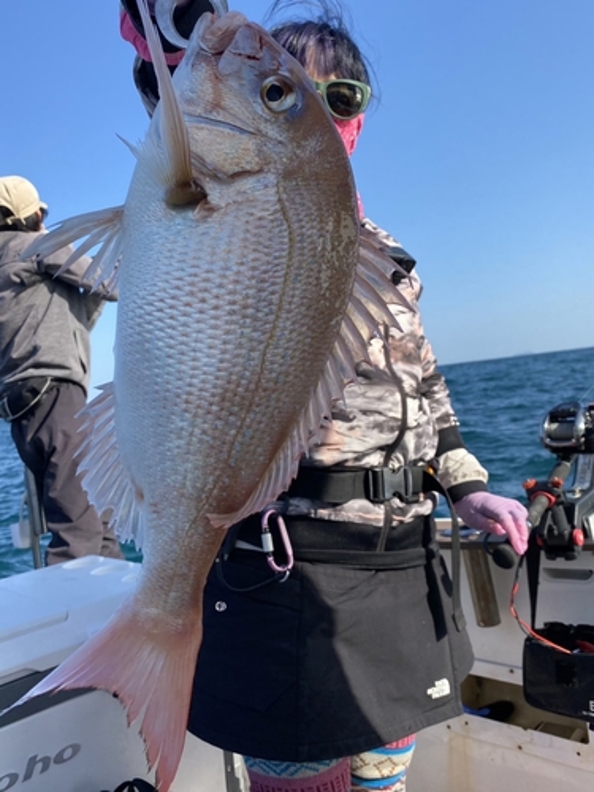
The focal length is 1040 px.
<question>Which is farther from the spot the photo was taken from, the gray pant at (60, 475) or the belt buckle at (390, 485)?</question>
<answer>The gray pant.</answer>
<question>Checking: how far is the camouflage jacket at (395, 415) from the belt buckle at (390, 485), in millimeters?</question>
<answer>114 millimeters.</answer>
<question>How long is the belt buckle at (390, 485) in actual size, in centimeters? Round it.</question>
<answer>8 centimeters.</answer>
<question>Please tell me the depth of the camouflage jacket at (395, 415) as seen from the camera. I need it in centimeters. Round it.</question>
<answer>168 centimeters.</answer>
